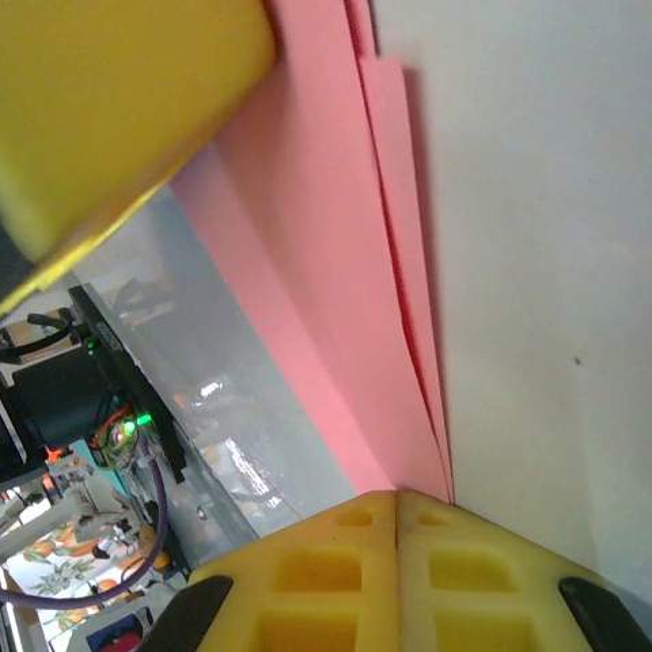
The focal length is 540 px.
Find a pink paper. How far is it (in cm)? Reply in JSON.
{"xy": [382, 74], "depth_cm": 5.8}
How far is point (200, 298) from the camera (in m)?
0.15
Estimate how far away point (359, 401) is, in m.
0.10
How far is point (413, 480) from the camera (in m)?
0.09
